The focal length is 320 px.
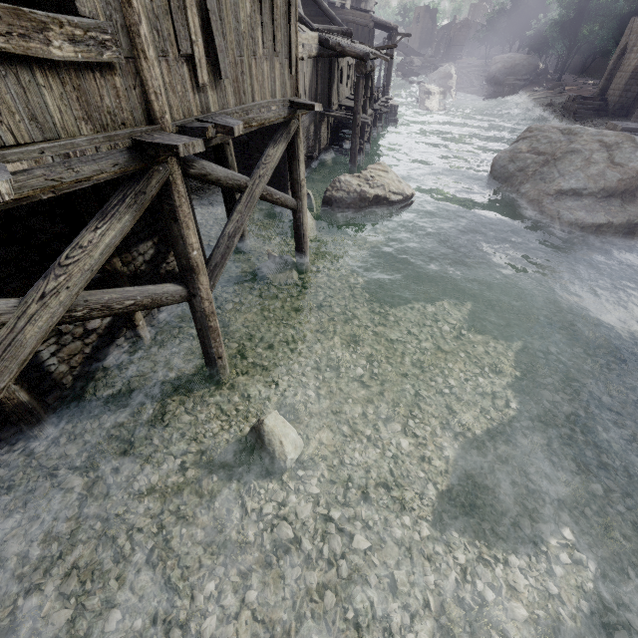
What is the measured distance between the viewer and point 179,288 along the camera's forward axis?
519 centimetres

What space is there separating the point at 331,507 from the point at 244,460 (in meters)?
1.69

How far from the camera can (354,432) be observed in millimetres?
6230

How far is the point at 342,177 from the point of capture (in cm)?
1255

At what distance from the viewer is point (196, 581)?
434 cm

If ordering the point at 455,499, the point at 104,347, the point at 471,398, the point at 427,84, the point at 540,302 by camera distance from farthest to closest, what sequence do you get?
the point at 427,84, the point at 540,302, the point at 471,398, the point at 104,347, the point at 455,499

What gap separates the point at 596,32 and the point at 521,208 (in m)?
37.7

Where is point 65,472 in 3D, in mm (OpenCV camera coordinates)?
(-4147, 2501, 5215)

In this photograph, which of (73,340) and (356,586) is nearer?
(356,586)

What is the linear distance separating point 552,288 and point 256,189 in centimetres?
983

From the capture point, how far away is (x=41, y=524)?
184 inches

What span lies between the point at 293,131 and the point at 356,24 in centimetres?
2896

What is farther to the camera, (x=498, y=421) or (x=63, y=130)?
(x=498, y=421)

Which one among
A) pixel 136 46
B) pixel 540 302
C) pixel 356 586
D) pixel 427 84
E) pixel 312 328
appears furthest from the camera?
pixel 427 84

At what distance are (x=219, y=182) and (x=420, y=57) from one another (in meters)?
98.7

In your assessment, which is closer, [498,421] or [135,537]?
[135,537]

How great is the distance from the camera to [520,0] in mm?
51438

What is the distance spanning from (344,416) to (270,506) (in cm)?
216

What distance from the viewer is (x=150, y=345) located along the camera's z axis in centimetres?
739

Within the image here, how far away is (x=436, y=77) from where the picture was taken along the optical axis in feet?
157

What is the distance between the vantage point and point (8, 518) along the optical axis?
15.2 feet

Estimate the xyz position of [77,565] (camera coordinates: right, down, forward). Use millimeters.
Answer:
(-3307, 3375, 4363)

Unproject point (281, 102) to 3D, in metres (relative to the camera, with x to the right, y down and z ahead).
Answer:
(-0.79, -4.58, 6.74)
